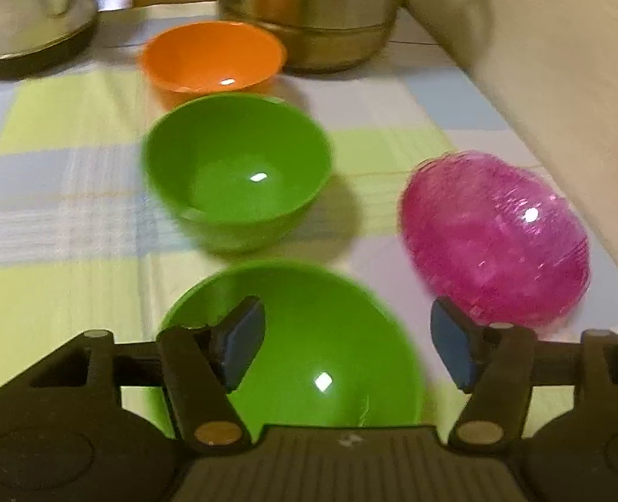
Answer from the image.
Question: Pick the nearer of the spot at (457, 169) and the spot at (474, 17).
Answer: The spot at (457, 169).

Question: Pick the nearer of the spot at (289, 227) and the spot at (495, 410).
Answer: The spot at (495, 410).

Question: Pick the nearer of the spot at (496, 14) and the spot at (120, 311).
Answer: The spot at (120, 311).

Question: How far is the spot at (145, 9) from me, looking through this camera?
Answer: 61.8 cm.

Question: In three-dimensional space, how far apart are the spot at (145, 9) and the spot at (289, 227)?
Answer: 53.3 cm.

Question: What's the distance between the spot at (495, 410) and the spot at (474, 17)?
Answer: 67.4 cm.

